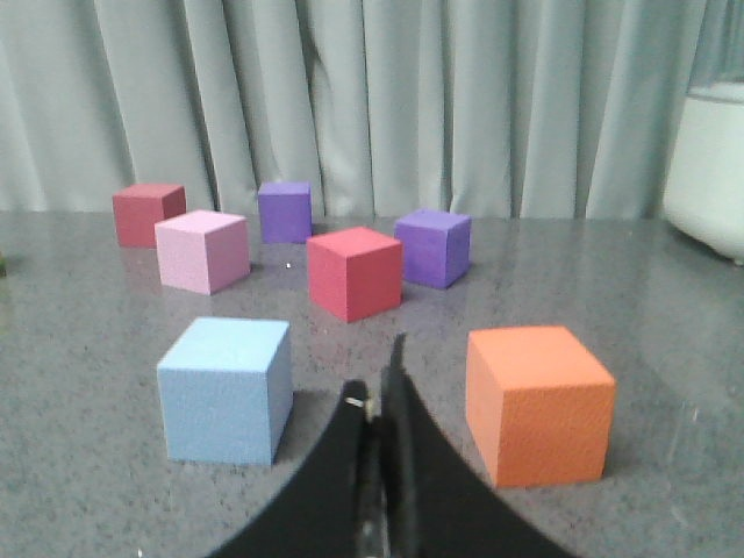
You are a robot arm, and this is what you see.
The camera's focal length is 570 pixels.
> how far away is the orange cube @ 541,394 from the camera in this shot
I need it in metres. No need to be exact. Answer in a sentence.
The z-distance from the camera to the orange cube @ 541,394 is 0.28 metres.
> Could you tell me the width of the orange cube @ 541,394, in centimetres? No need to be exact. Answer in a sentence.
The true width of the orange cube @ 541,394 is 8 centimetres.
